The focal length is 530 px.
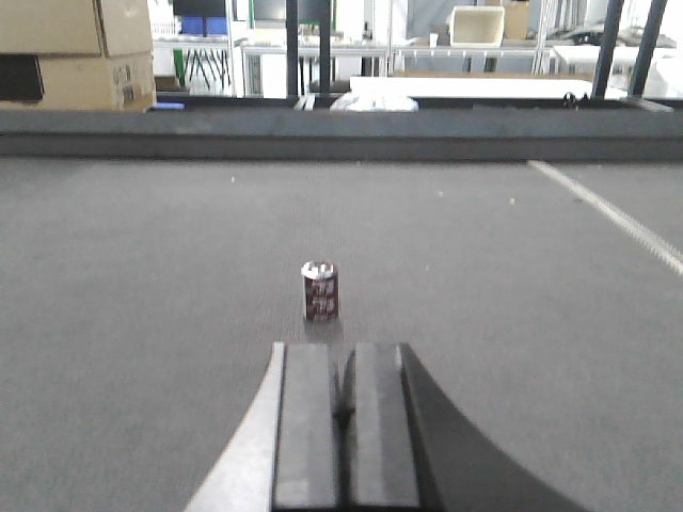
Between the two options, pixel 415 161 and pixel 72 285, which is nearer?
pixel 72 285

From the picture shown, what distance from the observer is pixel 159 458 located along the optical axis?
30.7 cm

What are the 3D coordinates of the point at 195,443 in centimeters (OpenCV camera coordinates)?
(-8.7, 12.3, 31.7)

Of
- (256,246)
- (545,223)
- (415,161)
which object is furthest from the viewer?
(415,161)

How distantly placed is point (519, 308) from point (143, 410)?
1.019 feet

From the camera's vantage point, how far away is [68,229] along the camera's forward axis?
617mm

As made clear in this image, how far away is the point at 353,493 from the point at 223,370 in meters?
0.319

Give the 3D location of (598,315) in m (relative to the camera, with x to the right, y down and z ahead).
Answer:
(0.220, 0.066, 0.453)

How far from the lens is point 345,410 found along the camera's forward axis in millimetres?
94

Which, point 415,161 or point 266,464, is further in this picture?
point 415,161

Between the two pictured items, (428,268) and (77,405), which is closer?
(77,405)

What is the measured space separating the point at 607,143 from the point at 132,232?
30.44 inches

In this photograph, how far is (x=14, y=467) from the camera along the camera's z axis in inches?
11.81

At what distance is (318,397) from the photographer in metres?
0.096

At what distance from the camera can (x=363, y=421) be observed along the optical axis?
0.299ft

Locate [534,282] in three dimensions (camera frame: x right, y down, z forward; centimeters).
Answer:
(18.5, 4.2, 50.6)

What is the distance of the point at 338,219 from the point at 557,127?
46.9cm

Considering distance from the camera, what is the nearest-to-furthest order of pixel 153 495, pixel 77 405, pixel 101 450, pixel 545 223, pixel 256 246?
pixel 153 495
pixel 101 450
pixel 77 405
pixel 256 246
pixel 545 223

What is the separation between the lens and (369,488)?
7.8 cm

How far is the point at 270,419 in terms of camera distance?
0.092 metres

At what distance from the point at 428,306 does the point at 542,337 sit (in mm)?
96

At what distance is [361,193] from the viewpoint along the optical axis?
2.453ft

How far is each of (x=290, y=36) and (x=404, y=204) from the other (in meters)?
0.870
